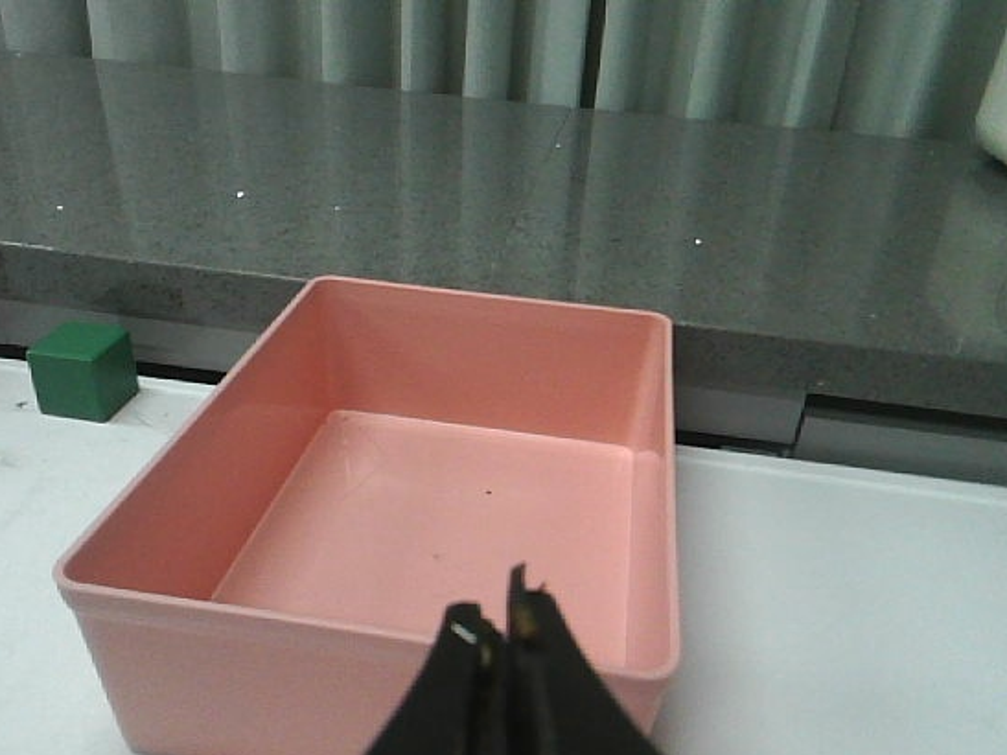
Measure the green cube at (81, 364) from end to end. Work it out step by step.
True size ≈ 6.8 cm
Endpoints: (81, 323), (81, 418)
Size in pixels = 418 - 323 = 95 px
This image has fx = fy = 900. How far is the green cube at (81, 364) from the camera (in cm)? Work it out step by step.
Depth = focal length × true size / size in pixels = 900 × 6.8 / 95 = 64.4 cm
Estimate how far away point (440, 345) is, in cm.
60.9
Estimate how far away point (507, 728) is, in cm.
10.1
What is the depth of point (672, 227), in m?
0.76
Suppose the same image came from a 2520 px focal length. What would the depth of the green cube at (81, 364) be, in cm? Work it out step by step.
Depth = focal length × true size / size in pixels = 2520 × 6.8 / 95 = 180.4 cm
